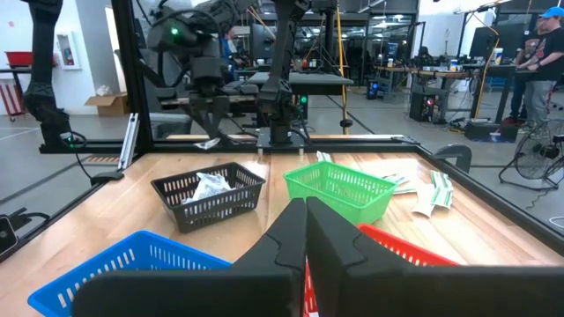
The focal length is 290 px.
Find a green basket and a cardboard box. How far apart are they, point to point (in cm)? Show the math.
Green basket: at (357, 193), depth ~ 50.1 cm
Cardboard box: at (112, 105), depth ~ 400.0 cm
Gap in the image plane ~ 264.3 cm
Depth gap = 400.0 - 50.1 = 349.9 cm
Straight-line distance = sqrt(gap in the image plane**2 + depth gap**2) = sqrt(264.3**2 + 349.9**2) = 438.5 cm
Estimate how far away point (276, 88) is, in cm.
69.2
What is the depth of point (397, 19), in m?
3.898
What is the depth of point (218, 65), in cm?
50.3
